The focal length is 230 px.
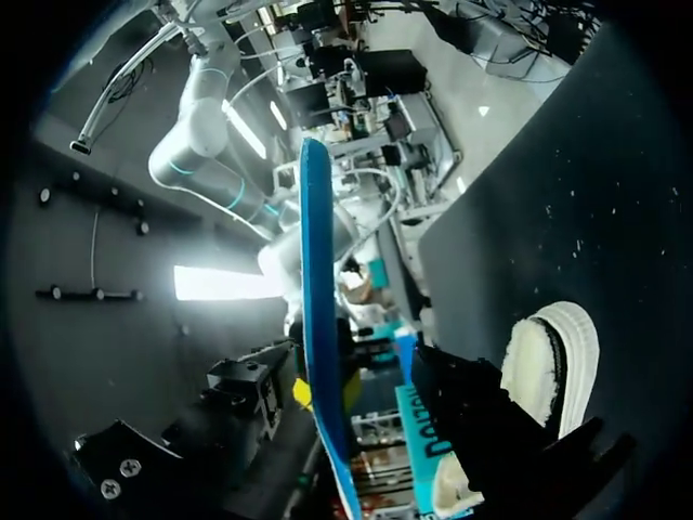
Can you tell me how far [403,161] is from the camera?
209.8 centimetres

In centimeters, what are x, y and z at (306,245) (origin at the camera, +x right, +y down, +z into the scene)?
(-1.6, -0.7, 7.8)

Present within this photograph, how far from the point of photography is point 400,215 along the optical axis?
130.9 centimetres

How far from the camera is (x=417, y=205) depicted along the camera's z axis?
300.1cm

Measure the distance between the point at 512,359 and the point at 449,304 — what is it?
0.33 metres

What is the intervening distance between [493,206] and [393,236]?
3.587 feet

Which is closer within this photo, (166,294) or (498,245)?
(498,245)

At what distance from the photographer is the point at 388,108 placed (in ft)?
5.67

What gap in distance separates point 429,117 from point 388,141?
50.3 cm

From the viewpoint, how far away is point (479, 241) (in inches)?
10.94

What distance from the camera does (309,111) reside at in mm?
1782

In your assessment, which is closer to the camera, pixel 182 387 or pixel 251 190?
pixel 251 190

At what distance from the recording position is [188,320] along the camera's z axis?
2.30m

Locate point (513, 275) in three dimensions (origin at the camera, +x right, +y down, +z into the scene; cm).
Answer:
(17.6, 1.0, 20.7)

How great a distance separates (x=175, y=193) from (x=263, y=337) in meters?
3.21

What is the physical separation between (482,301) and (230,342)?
3.55m

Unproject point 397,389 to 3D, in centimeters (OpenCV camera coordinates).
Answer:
(13.2, 36.1, 59.8)

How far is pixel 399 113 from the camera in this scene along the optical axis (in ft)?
5.26

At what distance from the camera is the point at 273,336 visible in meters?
4.65

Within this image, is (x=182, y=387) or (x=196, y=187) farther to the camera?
(x=182, y=387)

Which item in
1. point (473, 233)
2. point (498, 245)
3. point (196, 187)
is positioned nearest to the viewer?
point (498, 245)

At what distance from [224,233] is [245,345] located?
1961 millimetres

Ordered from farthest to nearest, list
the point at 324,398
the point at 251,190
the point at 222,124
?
the point at 251,190, the point at 222,124, the point at 324,398
